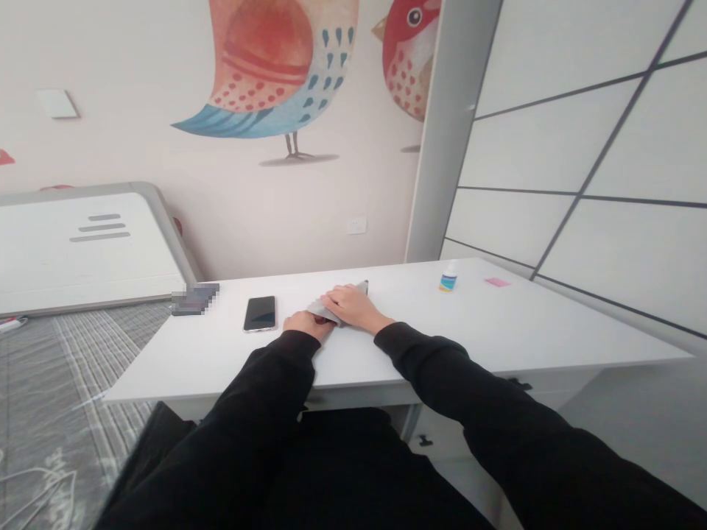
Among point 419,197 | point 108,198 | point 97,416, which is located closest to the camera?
point 97,416

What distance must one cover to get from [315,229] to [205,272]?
0.577 m

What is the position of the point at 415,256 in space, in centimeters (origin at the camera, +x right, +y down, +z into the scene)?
(26.8, -4.8, 116.8)

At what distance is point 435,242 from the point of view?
107.4cm

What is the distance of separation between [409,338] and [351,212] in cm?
80.8

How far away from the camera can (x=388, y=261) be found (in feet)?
4.128

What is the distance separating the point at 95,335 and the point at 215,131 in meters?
1.013

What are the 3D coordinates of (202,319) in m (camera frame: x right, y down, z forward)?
(-0.354, 0.173, 0.486)

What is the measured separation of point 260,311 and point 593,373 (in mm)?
638

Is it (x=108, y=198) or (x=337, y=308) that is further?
(x=108, y=198)

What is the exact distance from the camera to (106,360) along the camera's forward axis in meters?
0.515

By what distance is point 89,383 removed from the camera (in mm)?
450

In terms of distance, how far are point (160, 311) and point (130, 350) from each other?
245 millimetres

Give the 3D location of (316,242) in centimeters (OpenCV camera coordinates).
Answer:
(-17.8, -13.6, 108.6)

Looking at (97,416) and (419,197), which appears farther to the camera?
(419,197)

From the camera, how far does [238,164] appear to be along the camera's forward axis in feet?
2.649

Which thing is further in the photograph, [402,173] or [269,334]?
[402,173]

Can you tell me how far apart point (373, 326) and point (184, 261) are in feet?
2.590

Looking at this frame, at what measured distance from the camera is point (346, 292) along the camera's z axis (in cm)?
46.4

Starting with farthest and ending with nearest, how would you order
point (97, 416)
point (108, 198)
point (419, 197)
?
point (419, 197)
point (108, 198)
point (97, 416)

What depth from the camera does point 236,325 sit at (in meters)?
0.465

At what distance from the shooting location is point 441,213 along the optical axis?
100.9cm

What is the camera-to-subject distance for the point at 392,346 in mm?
388
